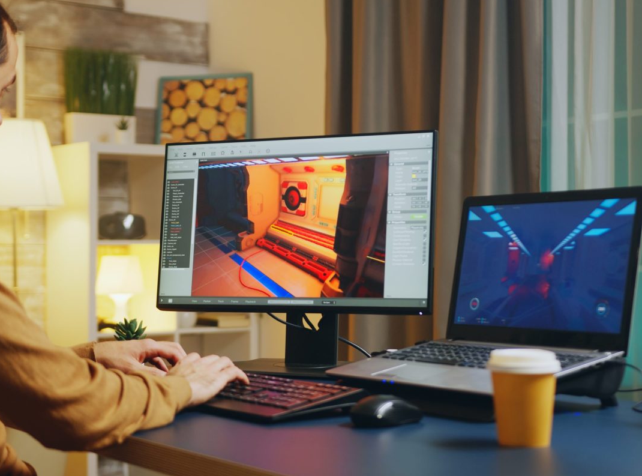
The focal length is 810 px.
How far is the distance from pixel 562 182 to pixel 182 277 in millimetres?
1033

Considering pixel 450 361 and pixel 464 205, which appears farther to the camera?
pixel 464 205

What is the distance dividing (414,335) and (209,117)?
148cm

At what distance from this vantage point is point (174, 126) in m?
3.39

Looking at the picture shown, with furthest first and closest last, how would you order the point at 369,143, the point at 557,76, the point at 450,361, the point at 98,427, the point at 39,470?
the point at 39,470 > the point at 557,76 > the point at 369,143 > the point at 450,361 > the point at 98,427

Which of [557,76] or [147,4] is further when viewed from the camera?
[147,4]

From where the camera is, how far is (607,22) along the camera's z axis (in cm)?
198

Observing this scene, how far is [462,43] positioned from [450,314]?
40.6 inches

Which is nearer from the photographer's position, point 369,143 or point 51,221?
point 369,143

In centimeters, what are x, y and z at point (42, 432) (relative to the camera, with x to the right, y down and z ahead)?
(-34, 24, 98)

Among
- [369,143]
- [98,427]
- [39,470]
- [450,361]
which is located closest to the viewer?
[98,427]

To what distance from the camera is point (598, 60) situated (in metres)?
1.99

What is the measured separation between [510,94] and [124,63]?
1.69 meters

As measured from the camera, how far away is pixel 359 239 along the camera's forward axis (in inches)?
59.5

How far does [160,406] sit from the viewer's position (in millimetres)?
1077

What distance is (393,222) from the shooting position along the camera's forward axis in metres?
1.49

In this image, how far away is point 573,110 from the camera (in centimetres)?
206

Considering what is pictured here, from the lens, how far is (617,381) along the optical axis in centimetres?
121

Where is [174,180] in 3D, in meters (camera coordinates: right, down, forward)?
(-0.30, -0.12, 1.64)

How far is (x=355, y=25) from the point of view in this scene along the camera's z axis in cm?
257

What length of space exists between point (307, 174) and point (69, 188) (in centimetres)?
175

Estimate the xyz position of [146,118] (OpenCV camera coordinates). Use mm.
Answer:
(-738, -504, 3406)

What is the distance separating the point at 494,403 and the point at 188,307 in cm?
80
